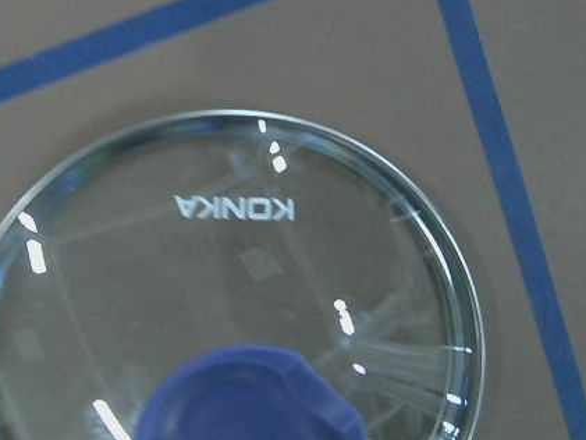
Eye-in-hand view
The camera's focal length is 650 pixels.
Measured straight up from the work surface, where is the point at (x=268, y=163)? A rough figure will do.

Its height is 0 cm.

